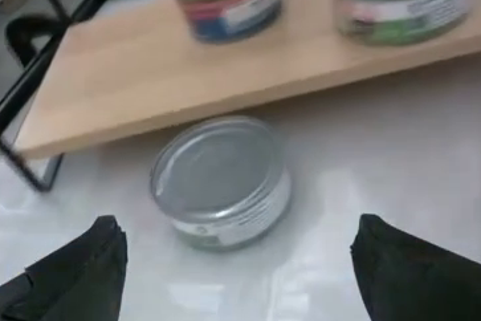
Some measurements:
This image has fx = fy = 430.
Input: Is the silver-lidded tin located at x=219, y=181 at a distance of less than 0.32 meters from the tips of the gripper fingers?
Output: Yes.
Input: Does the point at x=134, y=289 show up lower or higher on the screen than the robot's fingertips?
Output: Lower.
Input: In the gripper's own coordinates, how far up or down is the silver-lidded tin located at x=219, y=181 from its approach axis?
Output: Down 0.043 meters.
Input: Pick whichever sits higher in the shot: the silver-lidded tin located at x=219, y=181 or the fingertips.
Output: The silver-lidded tin located at x=219, y=181.
